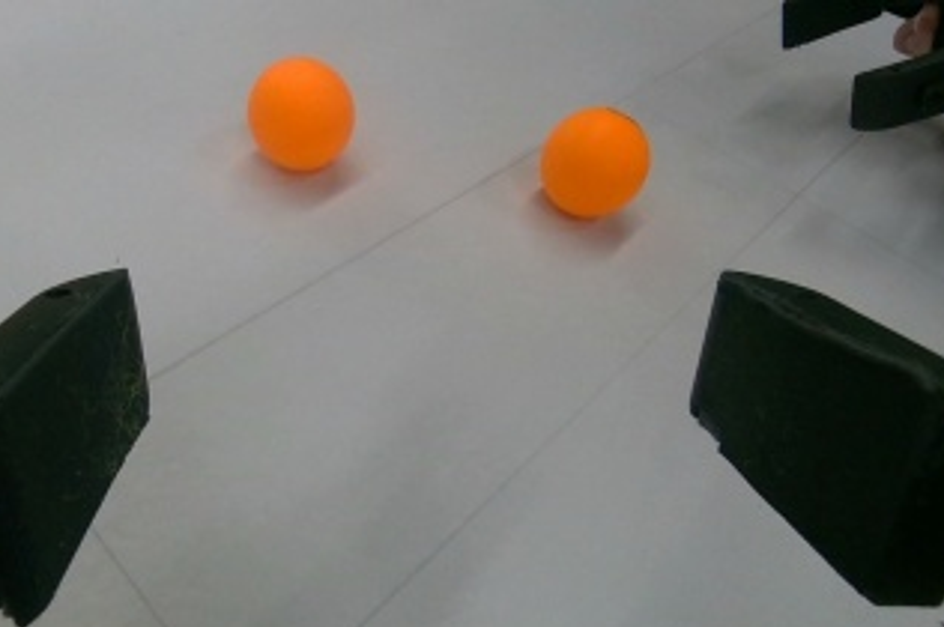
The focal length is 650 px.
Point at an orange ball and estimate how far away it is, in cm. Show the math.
Location: (303, 97)
Edges: (301, 58), (301, 168)
Size in pixels = 168 - 58 = 110 px
Real size ≈ 3.9 cm
Depth = focal length × real size / size in pixels = 650 × 3.9 / 110 = 23.0 cm
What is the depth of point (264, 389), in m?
0.193
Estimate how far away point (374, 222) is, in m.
0.244
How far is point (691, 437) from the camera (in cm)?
20.1
